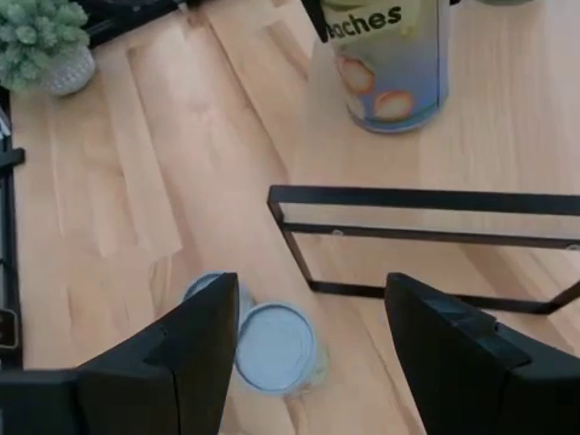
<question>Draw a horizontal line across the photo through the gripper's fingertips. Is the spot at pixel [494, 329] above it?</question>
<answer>No.</answer>
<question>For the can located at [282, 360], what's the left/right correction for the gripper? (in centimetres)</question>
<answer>It comes to 1.0 centimetres to the left.</answer>
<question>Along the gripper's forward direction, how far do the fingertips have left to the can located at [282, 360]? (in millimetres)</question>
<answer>Approximately 131 millimetres.</answer>
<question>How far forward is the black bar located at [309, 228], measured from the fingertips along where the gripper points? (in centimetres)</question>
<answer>Close to 13.4 centimetres.</answer>
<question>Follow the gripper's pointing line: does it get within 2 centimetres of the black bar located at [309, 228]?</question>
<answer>no</answer>
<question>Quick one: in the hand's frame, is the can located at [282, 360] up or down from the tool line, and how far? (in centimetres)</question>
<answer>The TCP, moving up or down in the gripper's own frame to center on the can located at [282, 360], needs to go 13.6 centimetres down.</answer>
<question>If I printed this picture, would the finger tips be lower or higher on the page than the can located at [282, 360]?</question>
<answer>In the picture, the finger tips appear higher than the can located at [282, 360].</answer>
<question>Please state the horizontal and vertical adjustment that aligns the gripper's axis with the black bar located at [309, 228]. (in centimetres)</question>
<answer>The gripper should go 0.7 centimetres to the right and 3.6 centimetres down.</answer>
